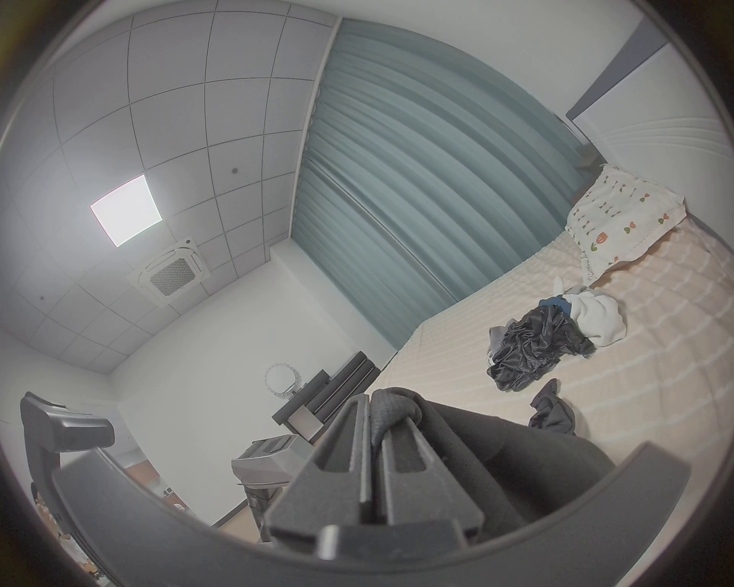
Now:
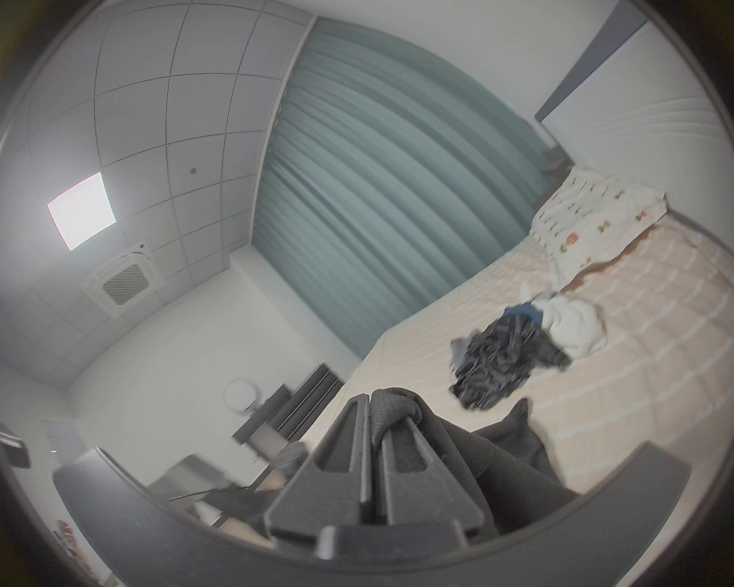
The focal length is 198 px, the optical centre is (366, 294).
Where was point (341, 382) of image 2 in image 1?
[378, 369]
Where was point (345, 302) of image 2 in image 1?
[383, 293]
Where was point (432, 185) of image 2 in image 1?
[470, 179]
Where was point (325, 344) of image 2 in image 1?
[363, 333]
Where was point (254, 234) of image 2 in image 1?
[293, 228]
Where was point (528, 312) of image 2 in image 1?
[559, 303]
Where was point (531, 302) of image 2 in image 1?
[563, 295]
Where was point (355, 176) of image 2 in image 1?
[393, 172]
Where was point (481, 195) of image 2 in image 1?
[518, 189]
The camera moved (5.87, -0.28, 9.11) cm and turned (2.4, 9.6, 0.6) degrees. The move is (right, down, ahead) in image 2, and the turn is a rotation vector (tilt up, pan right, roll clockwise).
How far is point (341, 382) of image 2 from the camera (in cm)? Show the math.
Match in image 1: (378, 369)
Lens distortion: small
Corrected for the turn = (378, 369) rotated by (-2.4, -9.6, -0.6) degrees = (345, 379)
Shift in x = 345 - 341 = 4 px, too small to triangulate
Estimated depth ≈ 292.3 cm
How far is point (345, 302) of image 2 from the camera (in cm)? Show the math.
Match in image 1: (383, 293)
Lens distortion: small
Corrected for the turn = (383, 293) rotated by (-2.4, -9.6, -0.6) degrees = (350, 301)
Shift in x = 350 - 345 = 5 px, too small to triangulate
Estimated depth ≈ 265.8 cm
